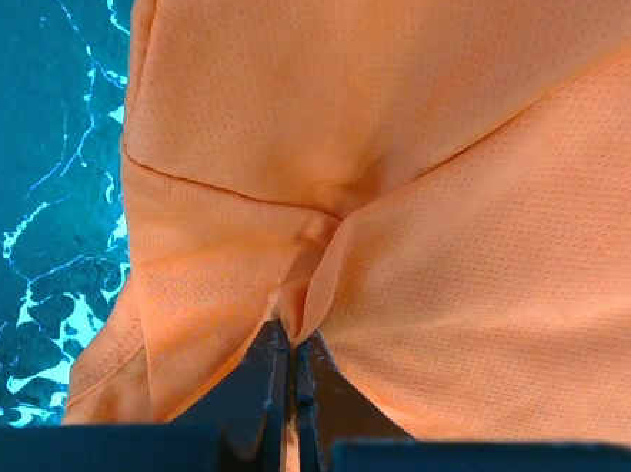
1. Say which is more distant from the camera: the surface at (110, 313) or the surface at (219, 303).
the surface at (110, 313)
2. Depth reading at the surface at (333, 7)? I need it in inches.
approx. 4.6 inches
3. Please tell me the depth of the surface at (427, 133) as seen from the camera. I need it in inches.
approx. 4.8 inches
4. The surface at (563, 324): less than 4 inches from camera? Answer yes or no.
no
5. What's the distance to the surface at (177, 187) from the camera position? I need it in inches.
approx. 5.2 inches
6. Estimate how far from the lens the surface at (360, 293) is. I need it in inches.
approx. 5.2 inches
